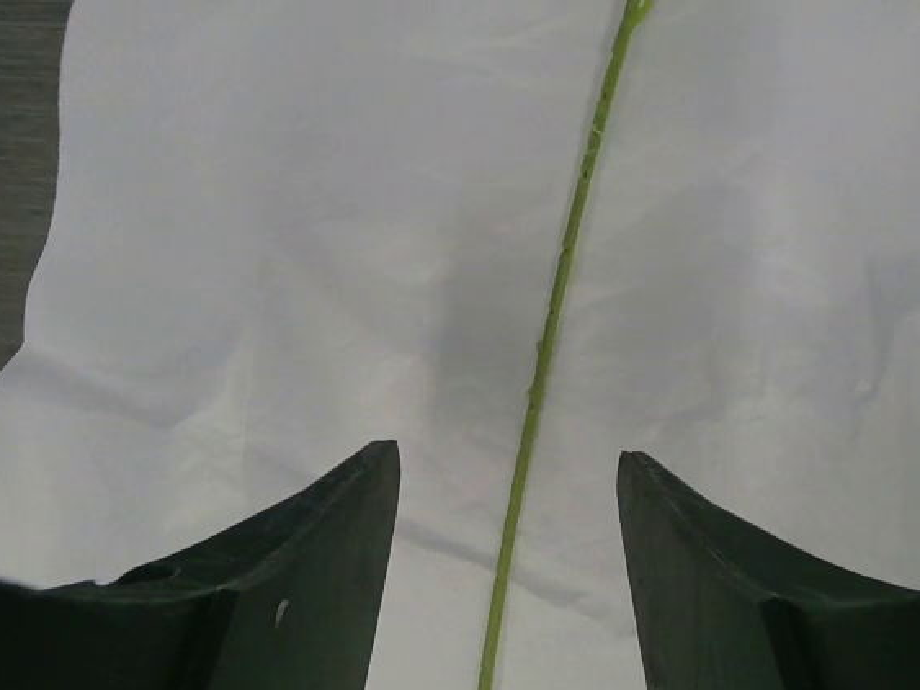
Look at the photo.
### how far forward along the tool axis is the paper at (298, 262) relative to the finger tips
120 mm

### Lateral offset, tool tip to the paper?
85 mm left

